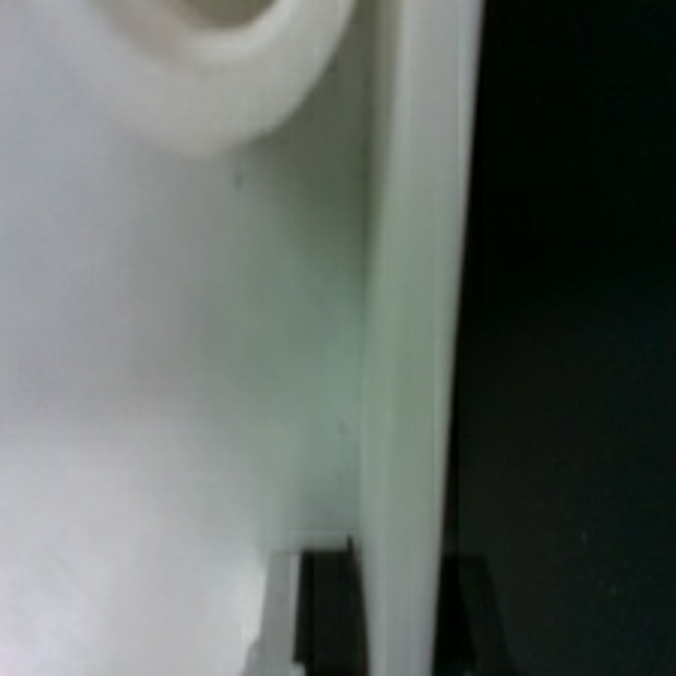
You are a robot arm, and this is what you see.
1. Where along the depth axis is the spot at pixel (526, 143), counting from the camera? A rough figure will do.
About 9 cm from the camera.
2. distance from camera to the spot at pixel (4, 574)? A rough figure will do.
It's about 8 cm away.
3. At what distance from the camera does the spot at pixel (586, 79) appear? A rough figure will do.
9 cm, roughly.
